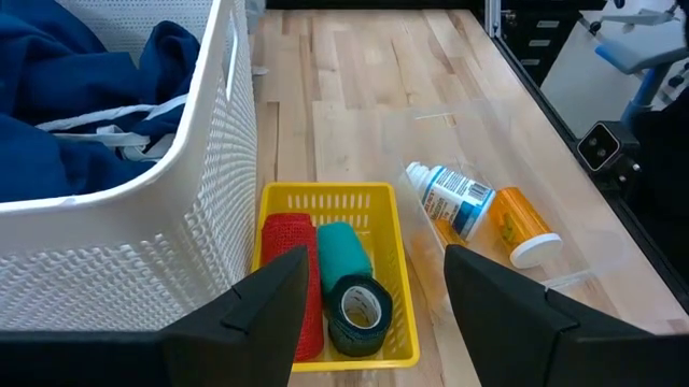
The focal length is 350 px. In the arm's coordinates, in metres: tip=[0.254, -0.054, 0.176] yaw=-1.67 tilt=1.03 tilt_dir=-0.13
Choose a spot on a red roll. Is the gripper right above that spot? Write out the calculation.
Red roll: at (286, 231)
Going straight down, the gripper lands at: (353, 370)
Error right in the image ≈ -0.050 m
Error up in the image ≈ 0.094 m
Image right, in the arm's axes = (cos(yaw), sin(yaw)) = (cos(-1.67), sin(-1.67)) = (-0.099, -0.995)
Image up, in the arm's axes = (-sin(yaw), cos(yaw)) = (0.995, -0.099)
Move = error right · image right + error up · image up = -0.050 · (-0.099, -0.995) + 0.094 · (0.995, -0.099) = (0.098, 0.040) m
New position = tip + move = (0.254, -0.054) + (0.098, 0.040) = (0.352, -0.014) m
Length of the move = √(0.098² + 0.040²) = 0.106 m
Lined up (within 0.02 m)? 0.106 ≥ 0.02, so no
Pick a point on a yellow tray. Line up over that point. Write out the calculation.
Yellow tray: at (384, 263)
Going straight down, the gripper lands at: (353, 370)
Error right in the image ≈ 0.030 m
Error up in the image ≈ 0.090 m
Image right, in the arm's axes = (cos(yaw), sin(yaw)) = (cos(-1.67), sin(-1.67)) = (-0.099, -0.995)
Image up, in the arm's axes = (-sin(yaw), cos(yaw)) = (0.995, -0.099)
Move = error right · image right + error up · image up = 0.030 · (-0.099, -0.995) + 0.090 · (0.995, -0.099) = (0.087, -0.039) m
New position = tip + move = (0.254, -0.054) + (0.087, -0.039) = (0.341, -0.093) m
Length of the move = √(0.087² + (-0.039)²) = 0.095 m
Lined up already (within 0.02 m)? 0.095 ≥ 0.02, so no
